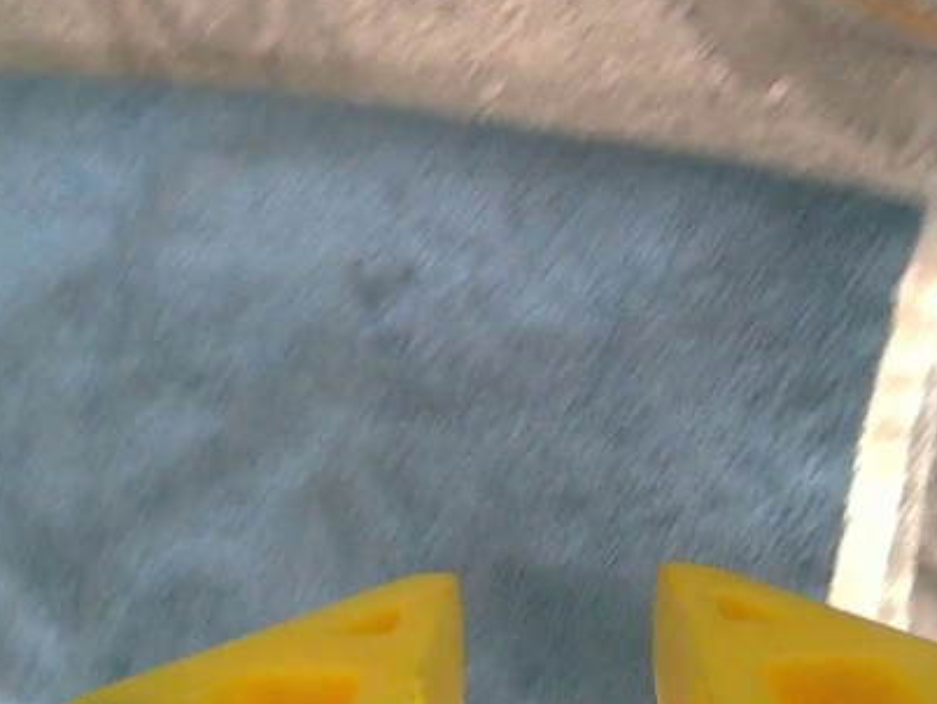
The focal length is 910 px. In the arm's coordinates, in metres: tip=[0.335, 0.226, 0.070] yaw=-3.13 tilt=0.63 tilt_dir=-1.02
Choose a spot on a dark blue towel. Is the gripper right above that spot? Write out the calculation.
Dark blue towel: at (315, 339)
Where the gripper would land: (671, 520)
Gap right in the picture ≈ -0.064 m
Gap up in the picture ≈ 0.029 m
Picture right, in the arm's axes = (cos(yaw), sin(yaw)) = (cos(-3.13), sin(-3.13)) = (-1.000, -0.012)
Picture up, in the arm's axes = (-sin(yaw), cos(yaw)) = (0.012, -1.000)
Move = gap right × picture right + gap up × picture up = -0.064 × (-1.000, -0.012) + 0.029 × (0.012, -1.000) = (0.064, -0.028) m
Goal = tip + move = (0.335, 0.226) + (0.064, -0.028) = (0.399, 0.198) m
Distance to move = √(0.064² + (-0.028)²) = 0.070 m
Lined up (within 0.02 m)? 0.070 ≥ 0.02, so no
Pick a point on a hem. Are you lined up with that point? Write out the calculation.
Hem: at (907, 383)
Where the gripper would land: (671, 520)
Gap right in the picture ≈ 0.035 m
Gap up in the picture ≈ 0.021 m
Picture right, in the arm's axes = (cos(yaw), sin(yaw)) = (cos(-3.13), sin(-3.13)) = (-1.000, -0.012)
Picture up, in the arm's axes = (-sin(yaw), cos(yaw)) = (0.012, -1.000)
Move = gap right × picture right + gap up × picture up = 0.035 × (-1.000, -0.012) + 0.021 × (0.012, -1.000) = (-0.035, -0.021) m
Goal = tip + move = (0.335, 0.226) + (-0.035, -0.021) = (0.300, 0.205) m
Distance to move = √((-0.035)² + (-0.021)²) = 0.041 m
Lined up (within 0.02 m)? 0.041 ≥ 0.02, so no
